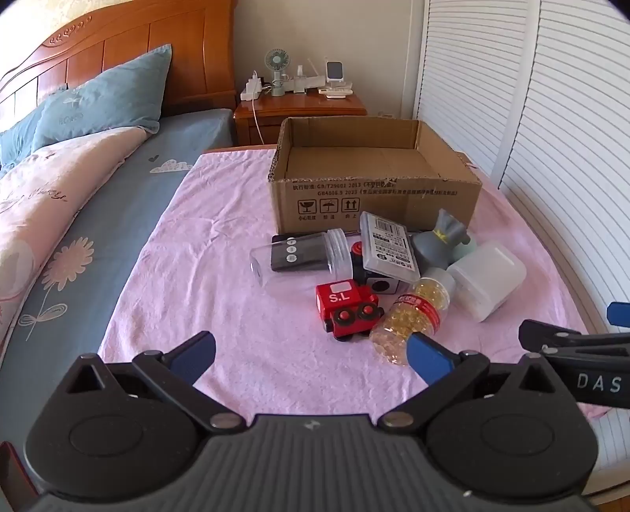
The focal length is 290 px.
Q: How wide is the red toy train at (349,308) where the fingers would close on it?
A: 2.1 inches
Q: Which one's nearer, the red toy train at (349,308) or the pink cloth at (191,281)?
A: the red toy train
